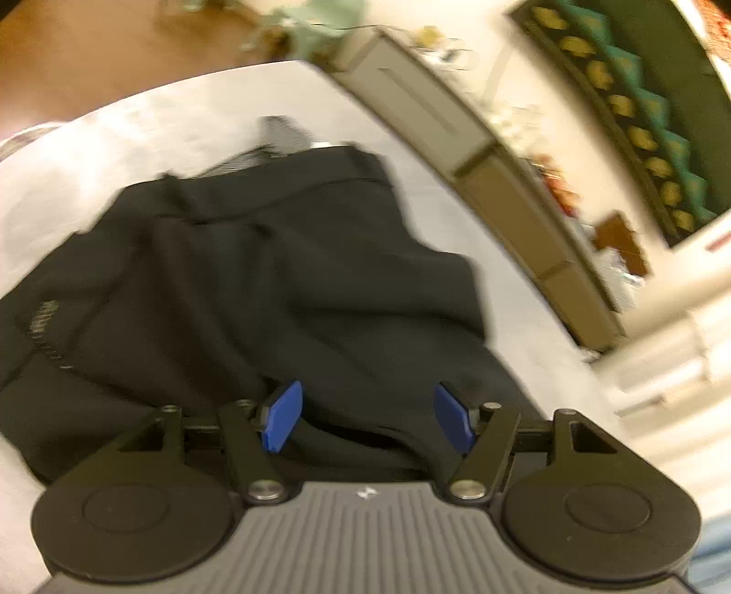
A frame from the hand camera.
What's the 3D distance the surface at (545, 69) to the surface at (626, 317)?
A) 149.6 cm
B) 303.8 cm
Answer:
A
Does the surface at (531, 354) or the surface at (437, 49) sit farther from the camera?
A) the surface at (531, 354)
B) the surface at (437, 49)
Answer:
B
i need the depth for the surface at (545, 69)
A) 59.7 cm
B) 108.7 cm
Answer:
B
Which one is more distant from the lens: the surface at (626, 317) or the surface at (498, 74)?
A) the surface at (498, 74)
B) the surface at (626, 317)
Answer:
B
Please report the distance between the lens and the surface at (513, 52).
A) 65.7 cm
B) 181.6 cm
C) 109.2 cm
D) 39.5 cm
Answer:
C
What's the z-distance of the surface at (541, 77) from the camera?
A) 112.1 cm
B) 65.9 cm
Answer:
A
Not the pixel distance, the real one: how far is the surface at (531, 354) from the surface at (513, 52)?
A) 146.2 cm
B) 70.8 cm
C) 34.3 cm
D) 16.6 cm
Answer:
A
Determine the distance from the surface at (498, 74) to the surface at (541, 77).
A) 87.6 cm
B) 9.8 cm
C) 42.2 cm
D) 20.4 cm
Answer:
D
